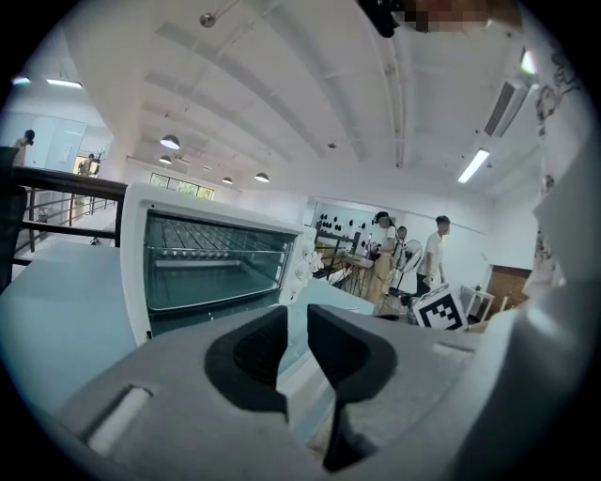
pixel (227, 130) / the oven seen at (211, 268) distance: 15.5 feet
pixel (360, 135) / pixel (210, 191) distance: 18.3 feet
pixel (300, 131) / pixel (324, 166) distance: 4.7 feet
